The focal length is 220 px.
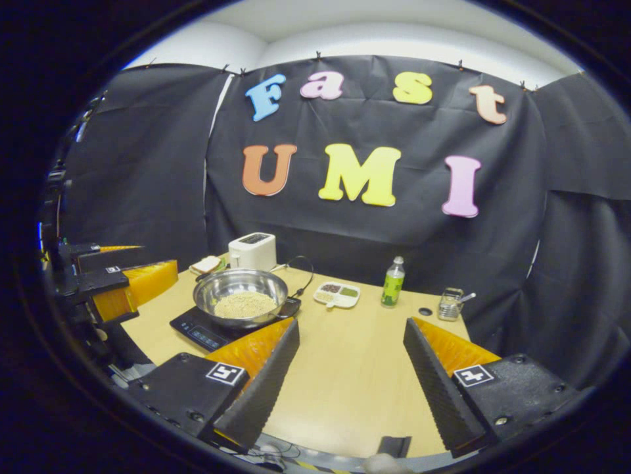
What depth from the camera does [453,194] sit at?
0.747 metres

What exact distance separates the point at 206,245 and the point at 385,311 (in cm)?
112.7

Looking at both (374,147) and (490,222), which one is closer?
(490,222)

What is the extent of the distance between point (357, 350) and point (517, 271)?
2.792 feet

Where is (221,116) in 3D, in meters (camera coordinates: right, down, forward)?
(-0.665, -0.887, 1.070)

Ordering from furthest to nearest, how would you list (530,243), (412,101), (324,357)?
(412,101)
(530,243)
(324,357)

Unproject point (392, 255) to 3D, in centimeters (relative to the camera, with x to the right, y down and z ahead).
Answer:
(35.0, 9.4, 90.8)

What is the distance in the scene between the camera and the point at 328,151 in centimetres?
95.4

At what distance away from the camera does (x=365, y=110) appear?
85.9cm

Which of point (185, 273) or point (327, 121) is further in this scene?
point (327, 121)

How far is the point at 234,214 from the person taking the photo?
112.7 centimetres

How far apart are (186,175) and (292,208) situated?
25.88 inches

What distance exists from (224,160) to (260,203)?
1.320 ft

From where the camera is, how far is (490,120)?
0.587 metres

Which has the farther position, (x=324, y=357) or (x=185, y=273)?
(x=185, y=273)

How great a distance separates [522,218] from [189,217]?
5.619 ft

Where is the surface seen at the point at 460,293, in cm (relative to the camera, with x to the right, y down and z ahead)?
(51.9, 23.4, 60.7)

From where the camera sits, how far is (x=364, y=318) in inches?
24.44

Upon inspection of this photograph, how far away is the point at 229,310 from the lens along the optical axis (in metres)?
0.509

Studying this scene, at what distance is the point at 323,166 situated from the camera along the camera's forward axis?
978mm

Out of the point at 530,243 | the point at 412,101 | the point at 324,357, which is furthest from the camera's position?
the point at 412,101

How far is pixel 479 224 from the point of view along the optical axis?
710mm

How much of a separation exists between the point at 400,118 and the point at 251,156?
79.3 cm
